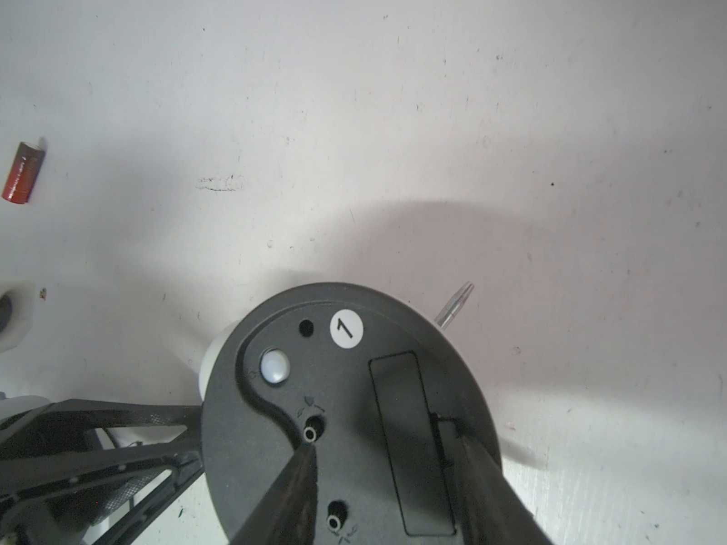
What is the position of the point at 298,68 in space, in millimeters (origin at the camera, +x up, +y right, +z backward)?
(114, -39, -187)

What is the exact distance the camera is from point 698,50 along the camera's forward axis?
0.124 metres

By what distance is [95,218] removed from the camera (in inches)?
9.52

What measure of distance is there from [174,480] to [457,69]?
0.799ft

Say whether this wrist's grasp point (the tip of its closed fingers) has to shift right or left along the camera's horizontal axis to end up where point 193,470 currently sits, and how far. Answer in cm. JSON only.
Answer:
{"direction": "left", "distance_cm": 9.2}

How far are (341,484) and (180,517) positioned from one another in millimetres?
178

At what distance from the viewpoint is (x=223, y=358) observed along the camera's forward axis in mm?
110

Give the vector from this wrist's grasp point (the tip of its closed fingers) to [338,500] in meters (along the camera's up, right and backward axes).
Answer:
(-0.016, -0.009, -0.004)

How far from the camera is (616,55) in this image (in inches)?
5.24

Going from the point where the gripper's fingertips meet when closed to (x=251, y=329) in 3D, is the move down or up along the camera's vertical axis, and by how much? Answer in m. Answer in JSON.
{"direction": "up", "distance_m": 0.035}

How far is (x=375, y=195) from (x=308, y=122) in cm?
6.1

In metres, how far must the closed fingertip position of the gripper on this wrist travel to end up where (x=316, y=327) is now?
0.041

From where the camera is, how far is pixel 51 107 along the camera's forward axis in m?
0.269

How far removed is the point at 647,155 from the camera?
12.7 cm

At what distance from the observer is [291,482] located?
7.3 cm

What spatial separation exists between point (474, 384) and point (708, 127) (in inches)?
5.37

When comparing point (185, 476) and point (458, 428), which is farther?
point (185, 476)

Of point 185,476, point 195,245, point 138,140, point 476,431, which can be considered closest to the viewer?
point 476,431

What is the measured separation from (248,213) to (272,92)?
7.1 centimetres

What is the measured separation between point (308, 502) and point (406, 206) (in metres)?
0.125

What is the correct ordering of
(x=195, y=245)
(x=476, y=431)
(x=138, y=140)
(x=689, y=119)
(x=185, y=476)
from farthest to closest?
(x=138, y=140), (x=195, y=245), (x=185, y=476), (x=689, y=119), (x=476, y=431)

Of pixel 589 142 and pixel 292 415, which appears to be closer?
pixel 292 415

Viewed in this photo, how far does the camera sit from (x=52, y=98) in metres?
0.270

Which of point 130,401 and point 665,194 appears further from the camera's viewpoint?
point 130,401

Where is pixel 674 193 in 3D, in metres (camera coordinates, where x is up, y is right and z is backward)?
(0.030, 0.125, -0.123)

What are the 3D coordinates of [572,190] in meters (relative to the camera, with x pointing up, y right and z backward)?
(0.034, 0.092, -0.135)

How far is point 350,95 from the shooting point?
17.4cm
